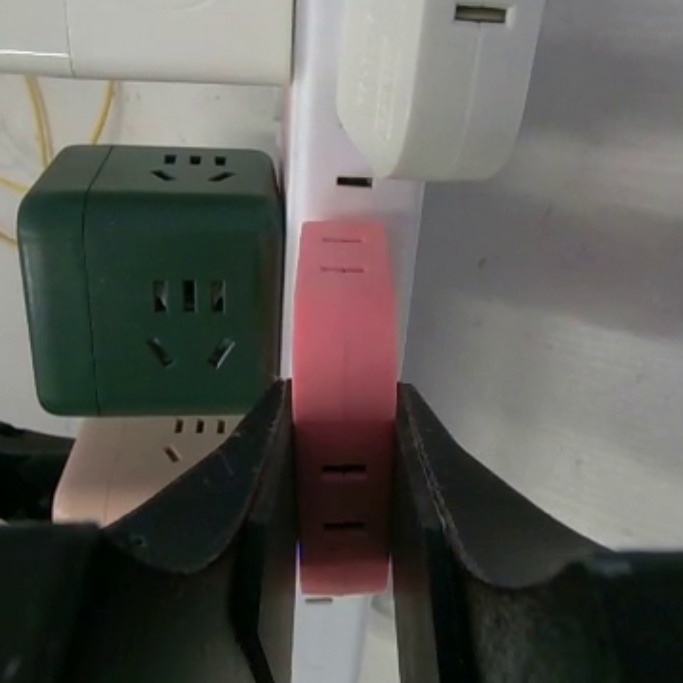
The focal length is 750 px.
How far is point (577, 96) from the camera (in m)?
0.187
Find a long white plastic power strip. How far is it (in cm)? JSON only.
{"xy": [331, 186], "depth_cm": 15.1}
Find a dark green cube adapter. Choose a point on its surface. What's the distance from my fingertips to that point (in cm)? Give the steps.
Where the fingertips would meet: at (345, 402), depth ≈ 14.9 cm
Dark green cube adapter: at (149, 243), depth ≈ 16.0 cm
Forward = object depth - fingertip depth = 16.0 - 14.9 = 1.1 cm
Right of the fingertips ≈ -4.2 cm
Down from the fingertips ≈ -3.2 cm
Distance = √(forward² + right² + down²) = √(1.1² + (-4.2)² + (-3.2)²) = 5.4 cm
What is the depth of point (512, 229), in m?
0.210
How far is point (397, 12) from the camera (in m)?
0.108
